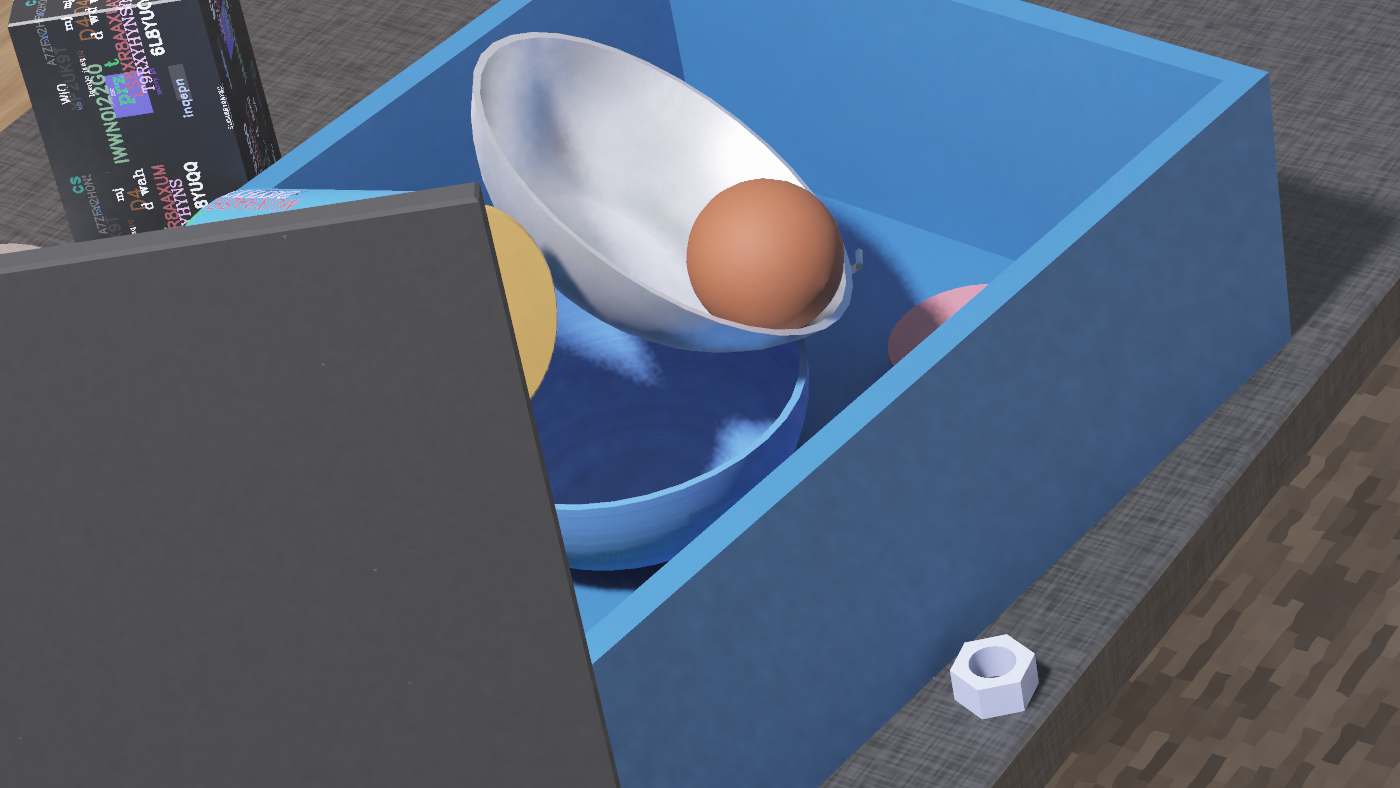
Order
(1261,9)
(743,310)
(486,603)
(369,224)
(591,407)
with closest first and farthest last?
(369,224)
(486,603)
(743,310)
(591,407)
(1261,9)

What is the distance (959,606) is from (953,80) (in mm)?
247

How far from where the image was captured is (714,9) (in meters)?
1.573

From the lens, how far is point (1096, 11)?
66.10 inches

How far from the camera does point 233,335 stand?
3.006 feet

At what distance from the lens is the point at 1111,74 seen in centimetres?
143.8

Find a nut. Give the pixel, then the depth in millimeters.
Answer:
[990,664], 1341 millimeters

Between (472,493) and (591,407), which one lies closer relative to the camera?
(472,493)

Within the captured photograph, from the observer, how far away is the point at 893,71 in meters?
1.520

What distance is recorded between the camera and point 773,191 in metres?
1.380

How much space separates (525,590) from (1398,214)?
65.4 cm

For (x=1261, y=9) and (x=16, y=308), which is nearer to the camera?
(x=16, y=308)

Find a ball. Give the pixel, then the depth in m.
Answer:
(765, 255), 1.368 m

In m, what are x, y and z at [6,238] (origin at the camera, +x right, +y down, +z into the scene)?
(-0.299, -0.067, 1.673)

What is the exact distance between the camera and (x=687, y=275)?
144.4 centimetres

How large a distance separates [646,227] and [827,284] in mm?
101

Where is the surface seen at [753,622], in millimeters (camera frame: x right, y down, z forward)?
(17, 74, 1256)

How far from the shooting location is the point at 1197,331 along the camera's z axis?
141.6 cm

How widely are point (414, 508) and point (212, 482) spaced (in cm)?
4.9
